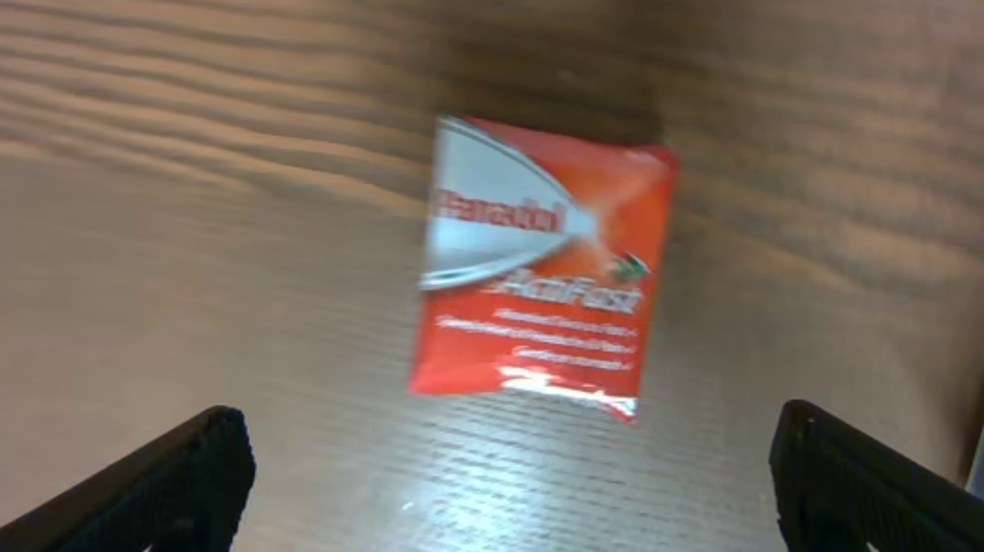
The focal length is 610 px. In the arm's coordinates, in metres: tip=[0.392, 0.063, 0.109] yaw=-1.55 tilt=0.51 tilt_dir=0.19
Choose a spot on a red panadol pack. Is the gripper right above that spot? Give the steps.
Red panadol pack: at (547, 201)
Where the gripper would land: (517, 353)
Gap right in the image: about 0.008 m
Gap up in the image: about 0.044 m
Image right, in the arm's axes = (cos(yaw), sin(yaw)) = (cos(-1.55), sin(-1.55)) = (0.021, -1.000)
Image up, in the arm's axes = (-sin(yaw), cos(yaw)) = (1.000, 0.021)
Move = gap right * image right + gap up * image up = 0.008 * (0.021, -1.000) + 0.044 * (1.000, 0.021) = (0.044, -0.007) m
Goal = tip + move = (0.392, 0.063) + (0.044, -0.007) = (0.436, 0.056) m
Distance to move = sqrt(0.044^2 + (-0.007)^2) = 0.045 m
Lined up (within 0.02 m)? 0.045 >= 0.02, so no
